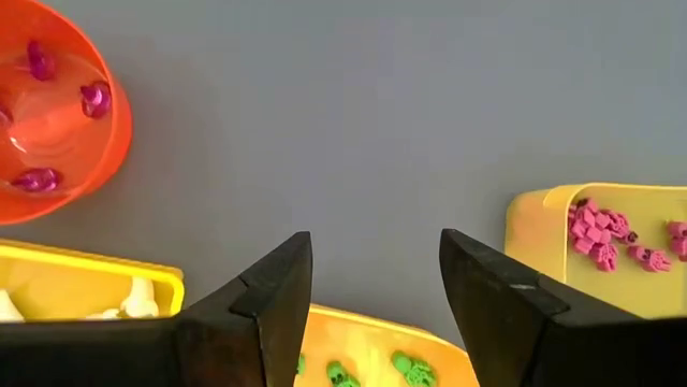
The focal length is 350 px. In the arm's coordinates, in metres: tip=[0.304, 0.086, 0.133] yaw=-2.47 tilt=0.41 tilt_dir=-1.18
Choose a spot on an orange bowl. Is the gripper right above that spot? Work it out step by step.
Orange bowl: pixel (54, 139)
Going straight down, the gripper lands at: (334, 226)
Gap right in the picture ≈ -0.178 m
Gap up in the picture ≈ 0.056 m
Picture right, in the arm's axes = (cos(yaw), sin(yaw)) = (cos(-2.47), sin(-2.47)) = (-0.783, -0.622)
Picture up, in the arm's axes = (-sin(yaw), cos(yaw)) = (0.622, -0.783)
Move = gap right × picture right + gap up × picture up = -0.178 × (-0.783, -0.622) + 0.056 × (0.622, -0.783) = (0.174, 0.067) m
Goal = tip + move = (0.304, 0.086) + (0.174, 0.067) = (0.478, 0.153) m
Length of the move = √(0.174² + 0.067²) = 0.186 m
Lined up (within 0.02 m)? 0.186 ≥ 0.02, so no
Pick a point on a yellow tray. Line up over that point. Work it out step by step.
Yellow tray: pixel (642, 291)
Going straight down, the gripper lands at: (334, 226)
Gap right in the picture ≈ 0.255 m
Gap up in the picture ≈ -0.056 m
Picture right, in the arm's axes = (cos(yaw), sin(yaw)) = (cos(-2.47), sin(-2.47)) = (-0.783, -0.622)
Picture up, in the arm's axes = (-sin(yaw), cos(yaw)) = (0.622, -0.783)
Move = gap right × picture right + gap up × picture up = 0.255 × (-0.783, -0.622) + (-0.056) × (0.622, -0.783) = (-0.234, -0.115) m
Goal = tip + move = (0.304, 0.086) + (-0.234, -0.115) = (0.070, -0.029) m
Length of the move = √((-0.234)² + (-0.115)²) = 0.261 m
Lined up to begin with (within 0.02 m)? 0.261 ≥ 0.02, so no
